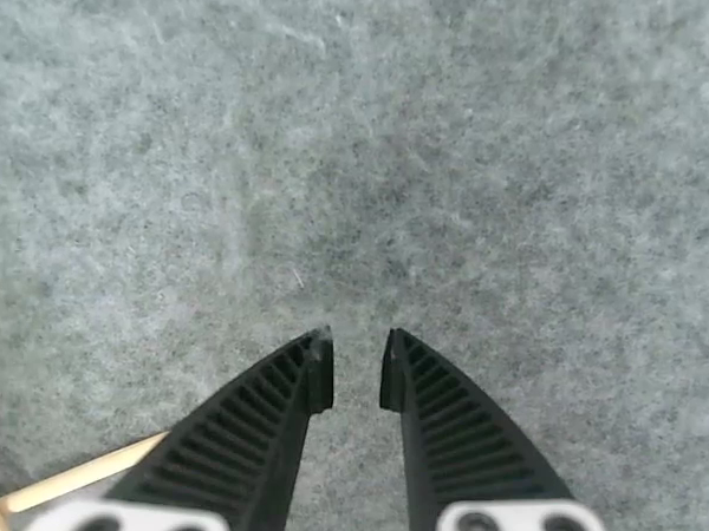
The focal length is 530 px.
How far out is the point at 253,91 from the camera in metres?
0.14

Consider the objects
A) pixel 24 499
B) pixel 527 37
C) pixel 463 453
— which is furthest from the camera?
pixel 24 499

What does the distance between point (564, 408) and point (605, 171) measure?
0.207 feet

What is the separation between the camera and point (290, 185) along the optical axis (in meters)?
0.14

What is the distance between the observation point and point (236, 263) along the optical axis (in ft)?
0.48

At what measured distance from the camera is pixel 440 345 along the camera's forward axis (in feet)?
0.47

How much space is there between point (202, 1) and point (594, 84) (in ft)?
0.34

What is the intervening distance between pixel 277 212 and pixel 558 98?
0.260 feet

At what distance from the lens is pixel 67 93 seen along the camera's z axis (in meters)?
0.15

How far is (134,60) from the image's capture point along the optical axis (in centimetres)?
14.6

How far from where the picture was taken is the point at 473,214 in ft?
0.46

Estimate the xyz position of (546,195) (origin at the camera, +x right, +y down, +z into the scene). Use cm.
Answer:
(5.0, -1.8, 13.7)

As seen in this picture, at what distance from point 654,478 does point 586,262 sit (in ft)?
0.20

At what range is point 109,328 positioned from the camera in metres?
0.15

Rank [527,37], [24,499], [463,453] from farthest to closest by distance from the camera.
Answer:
[24,499], [527,37], [463,453]

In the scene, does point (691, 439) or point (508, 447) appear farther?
point (691, 439)

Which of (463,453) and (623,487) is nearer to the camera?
(463,453)

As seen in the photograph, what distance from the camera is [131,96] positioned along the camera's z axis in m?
0.15

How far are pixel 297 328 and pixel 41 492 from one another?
8.7cm

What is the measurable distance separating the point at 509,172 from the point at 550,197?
1.2 centimetres

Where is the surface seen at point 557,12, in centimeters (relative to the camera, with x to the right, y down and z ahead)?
(5.2, -6.5, 13.4)

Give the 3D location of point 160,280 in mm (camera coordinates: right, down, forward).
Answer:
(-54, 4, 150)
